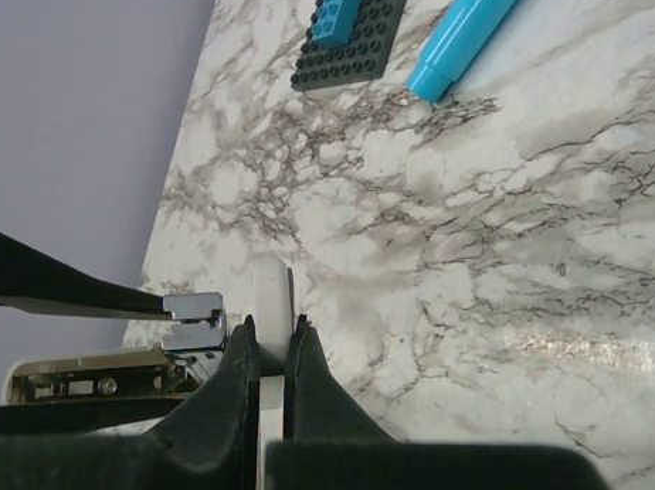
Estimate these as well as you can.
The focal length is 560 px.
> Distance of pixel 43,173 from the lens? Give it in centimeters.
72.6 cm
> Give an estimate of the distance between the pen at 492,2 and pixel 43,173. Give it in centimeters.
61.0 cm
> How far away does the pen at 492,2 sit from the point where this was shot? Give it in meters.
0.357 m
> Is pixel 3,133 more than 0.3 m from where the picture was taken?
Yep
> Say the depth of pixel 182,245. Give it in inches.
26.8 in
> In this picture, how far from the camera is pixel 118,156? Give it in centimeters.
78.6 cm
